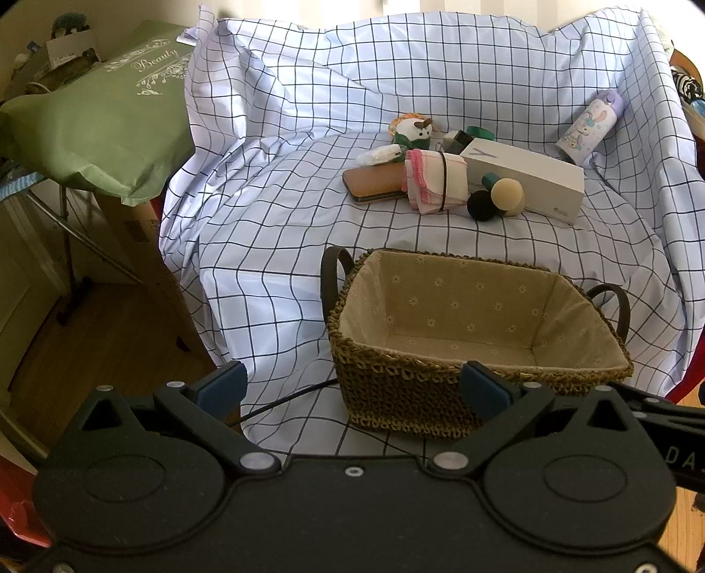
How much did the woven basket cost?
Can't tell from the photo.
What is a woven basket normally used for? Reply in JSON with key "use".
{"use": "storing or carrying things"}
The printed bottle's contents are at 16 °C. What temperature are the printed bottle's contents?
16 °C
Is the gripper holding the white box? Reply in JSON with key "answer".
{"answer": "no"}
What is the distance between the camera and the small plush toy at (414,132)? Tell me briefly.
Around 0.459m.
